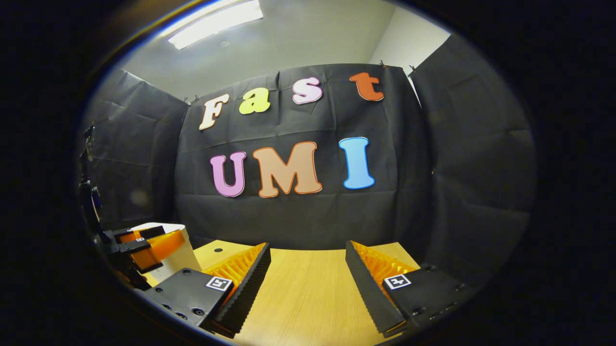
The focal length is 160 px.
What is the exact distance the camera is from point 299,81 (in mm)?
808

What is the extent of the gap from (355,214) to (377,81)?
2.990 ft

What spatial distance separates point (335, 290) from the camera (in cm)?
41.0

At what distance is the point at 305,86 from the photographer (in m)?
0.799

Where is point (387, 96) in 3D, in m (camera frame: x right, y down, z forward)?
(0.491, -0.597, 0.676)

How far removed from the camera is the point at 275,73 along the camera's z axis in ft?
2.759

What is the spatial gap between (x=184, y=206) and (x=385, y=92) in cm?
159.7

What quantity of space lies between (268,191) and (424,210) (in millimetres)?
856

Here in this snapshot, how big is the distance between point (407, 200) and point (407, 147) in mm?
303

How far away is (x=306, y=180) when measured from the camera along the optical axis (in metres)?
0.782

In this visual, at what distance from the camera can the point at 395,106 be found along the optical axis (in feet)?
2.139

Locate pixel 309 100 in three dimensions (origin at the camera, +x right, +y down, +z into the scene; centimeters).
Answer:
(4.5, -57.4, 79.3)

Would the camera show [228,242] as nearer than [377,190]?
No

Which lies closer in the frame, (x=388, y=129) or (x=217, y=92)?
(x=388, y=129)

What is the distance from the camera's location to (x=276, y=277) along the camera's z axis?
52.1cm

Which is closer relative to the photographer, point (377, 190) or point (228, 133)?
point (377, 190)

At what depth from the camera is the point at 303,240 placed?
2.601 ft
